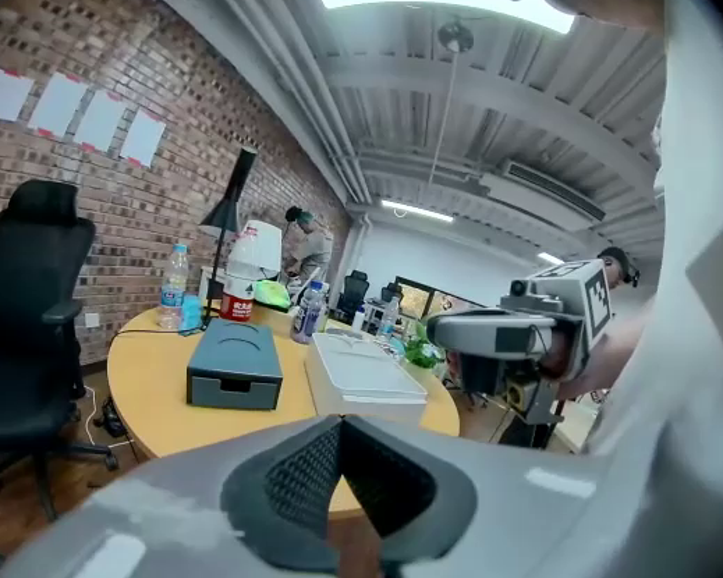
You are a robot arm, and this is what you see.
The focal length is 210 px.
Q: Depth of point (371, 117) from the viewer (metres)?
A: The depth is 2.02m.
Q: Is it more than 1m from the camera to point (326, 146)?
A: Yes
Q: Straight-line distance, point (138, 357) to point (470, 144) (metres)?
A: My estimate is 2.92m.
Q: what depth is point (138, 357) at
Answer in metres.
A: 0.25m, roughly.
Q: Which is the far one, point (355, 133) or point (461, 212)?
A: Probably point (461, 212).
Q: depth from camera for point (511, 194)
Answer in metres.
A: Depth: 2.11m.
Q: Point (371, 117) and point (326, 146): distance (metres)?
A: Approximately 0.61m.
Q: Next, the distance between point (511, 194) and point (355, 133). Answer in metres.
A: Around 1.98m.
